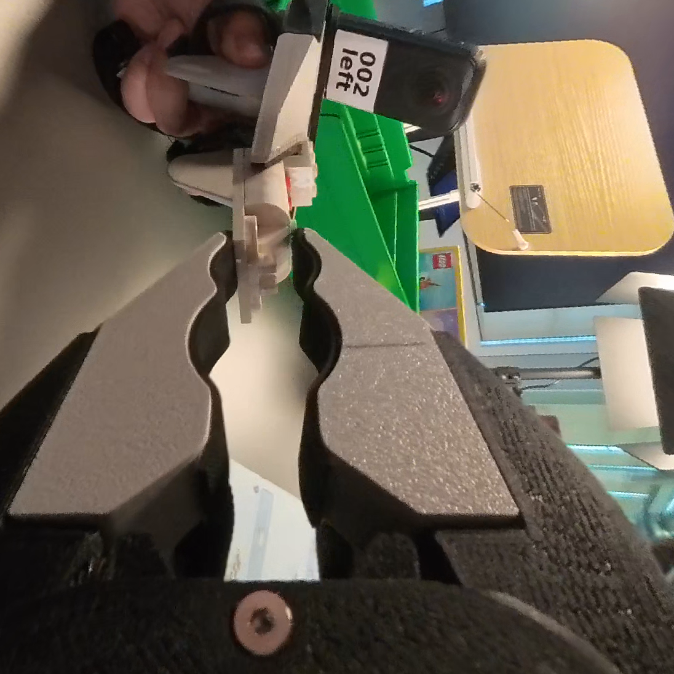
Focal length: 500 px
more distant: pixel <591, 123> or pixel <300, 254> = pixel <591, 123>
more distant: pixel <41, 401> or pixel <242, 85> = pixel <242, 85>
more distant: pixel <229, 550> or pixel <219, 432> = pixel <229, 550>
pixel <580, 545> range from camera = 69 mm
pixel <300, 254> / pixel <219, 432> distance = 59 mm
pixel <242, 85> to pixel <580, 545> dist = 162 mm
